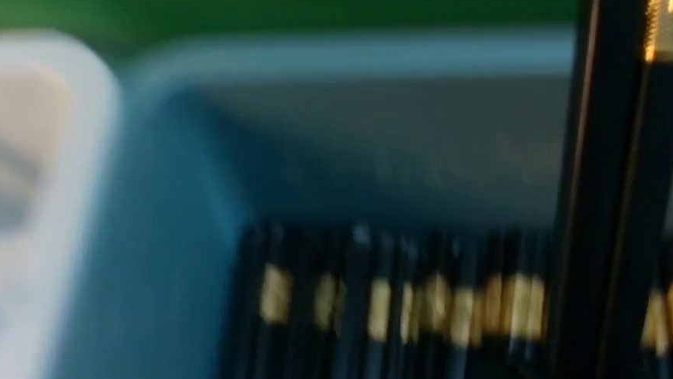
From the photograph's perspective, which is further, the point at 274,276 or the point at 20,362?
the point at 274,276

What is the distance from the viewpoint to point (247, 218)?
0.263 meters

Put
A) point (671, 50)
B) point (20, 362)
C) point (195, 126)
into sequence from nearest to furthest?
point (671, 50), point (20, 362), point (195, 126)

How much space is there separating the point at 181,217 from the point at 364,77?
0.253 feet

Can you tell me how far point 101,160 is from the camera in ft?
0.639

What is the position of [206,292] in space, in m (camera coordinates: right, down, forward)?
(-0.047, 0.037, 0.249)

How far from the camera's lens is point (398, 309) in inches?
9.29

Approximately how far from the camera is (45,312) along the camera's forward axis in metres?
0.174

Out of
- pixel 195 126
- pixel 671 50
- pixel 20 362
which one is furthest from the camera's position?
pixel 195 126

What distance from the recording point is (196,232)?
0.242 meters

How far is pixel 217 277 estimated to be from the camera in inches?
10.15

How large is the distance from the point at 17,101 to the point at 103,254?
6.6 cm

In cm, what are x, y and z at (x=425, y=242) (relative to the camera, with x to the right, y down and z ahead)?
(3.2, 1.9, 25.0)

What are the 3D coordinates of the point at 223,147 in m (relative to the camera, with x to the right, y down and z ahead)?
(-0.039, -0.014, 0.237)

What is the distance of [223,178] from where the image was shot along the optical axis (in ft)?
0.817

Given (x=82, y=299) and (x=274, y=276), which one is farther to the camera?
(x=274, y=276)

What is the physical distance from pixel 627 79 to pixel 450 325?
0.559ft

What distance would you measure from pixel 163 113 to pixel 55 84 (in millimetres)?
33

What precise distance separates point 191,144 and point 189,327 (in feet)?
0.204

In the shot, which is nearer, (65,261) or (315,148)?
(65,261)

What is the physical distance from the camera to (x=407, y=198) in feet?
0.811

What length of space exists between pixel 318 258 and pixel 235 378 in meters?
0.051

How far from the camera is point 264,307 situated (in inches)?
9.56
